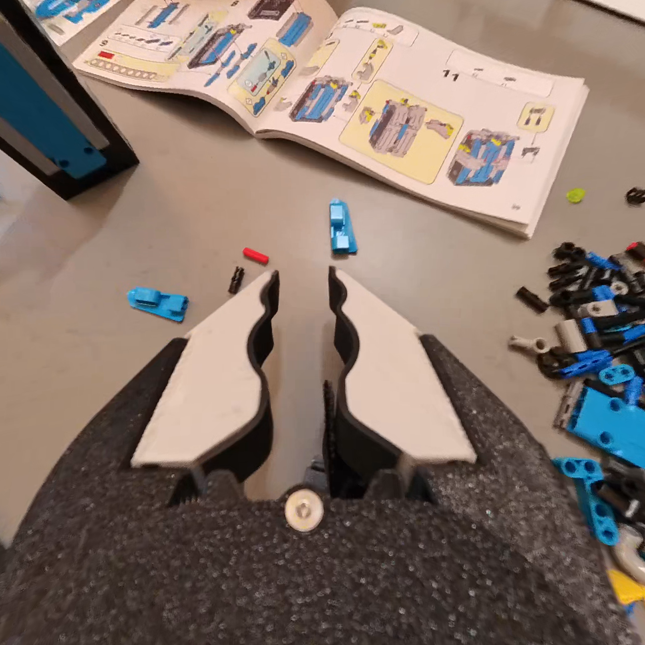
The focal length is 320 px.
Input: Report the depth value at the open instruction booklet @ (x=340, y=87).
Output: 20.5 cm
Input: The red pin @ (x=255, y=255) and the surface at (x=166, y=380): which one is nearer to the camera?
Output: the surface at (x=166, y=380)
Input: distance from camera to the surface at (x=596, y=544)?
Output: 14.6 cm
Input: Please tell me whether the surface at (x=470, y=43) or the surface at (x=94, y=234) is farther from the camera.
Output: the surface at (x=470, y=43)
